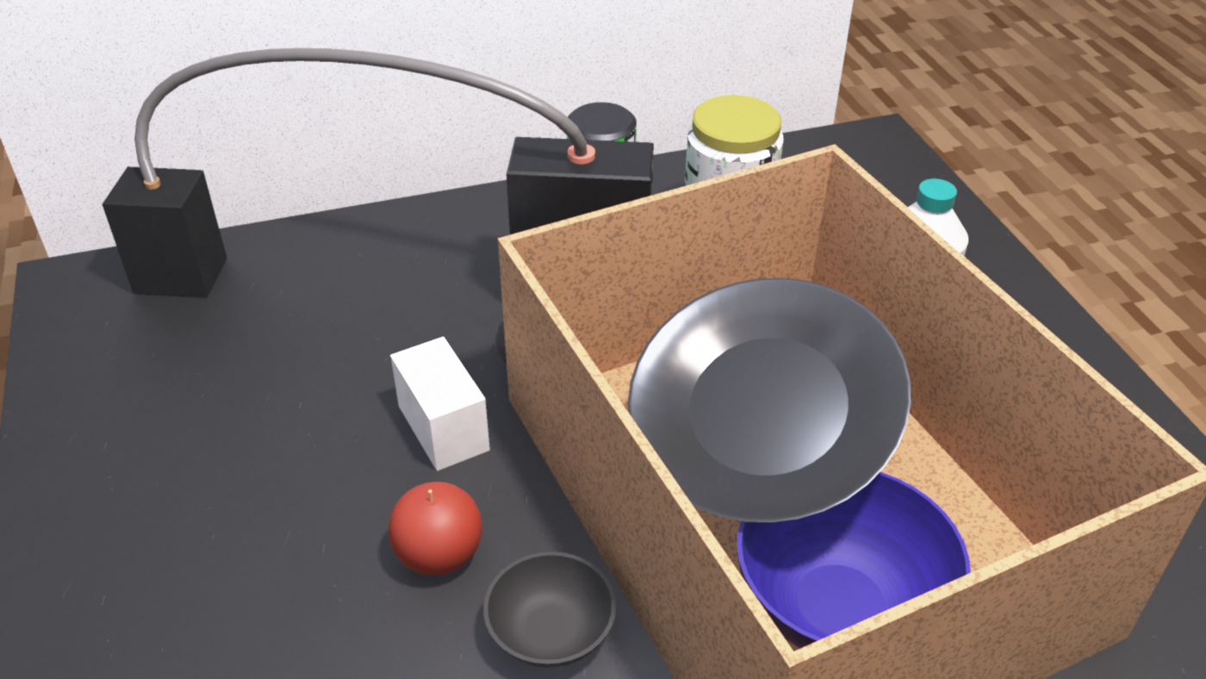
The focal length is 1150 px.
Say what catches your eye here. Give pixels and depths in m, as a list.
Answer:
- block (441, 402): 0.884 m
- plate (771, 398): 0.843 m

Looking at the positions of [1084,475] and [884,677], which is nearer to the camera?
[884,677]

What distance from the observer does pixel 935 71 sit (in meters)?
2.932

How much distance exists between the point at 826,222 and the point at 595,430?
1.091ft

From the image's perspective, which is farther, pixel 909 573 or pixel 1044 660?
pixel 909 573

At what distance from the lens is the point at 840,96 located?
9.311 feet

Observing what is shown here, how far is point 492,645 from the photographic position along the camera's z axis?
0.793 meters

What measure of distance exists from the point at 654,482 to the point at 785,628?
13.7 cm

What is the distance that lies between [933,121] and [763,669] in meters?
2.352

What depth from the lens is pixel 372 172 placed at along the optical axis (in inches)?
52.80

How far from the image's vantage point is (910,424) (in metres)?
0.947

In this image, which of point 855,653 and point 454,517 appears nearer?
point 855,653

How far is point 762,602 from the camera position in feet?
2.442

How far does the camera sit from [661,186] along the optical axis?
47.36 inches

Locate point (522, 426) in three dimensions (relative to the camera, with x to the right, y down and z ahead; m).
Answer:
(-0.066, 0.071, 0.947)

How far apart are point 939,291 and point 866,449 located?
0.154 meters

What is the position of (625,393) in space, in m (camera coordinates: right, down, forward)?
(0.019, 0.045, 0.972)

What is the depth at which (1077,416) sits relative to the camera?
77.2 cm
